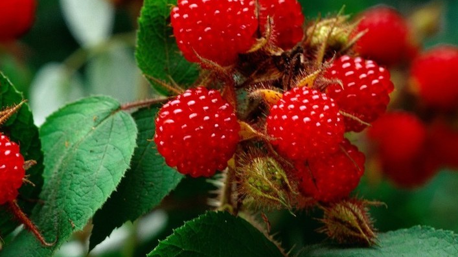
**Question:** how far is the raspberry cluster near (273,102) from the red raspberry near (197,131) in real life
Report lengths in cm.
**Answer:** 1.5 centimeters

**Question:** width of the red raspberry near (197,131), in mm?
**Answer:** 14 millimeters

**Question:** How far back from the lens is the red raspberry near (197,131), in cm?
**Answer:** 20.9 centimeters

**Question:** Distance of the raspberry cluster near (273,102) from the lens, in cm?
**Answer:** 21.5 centimeters

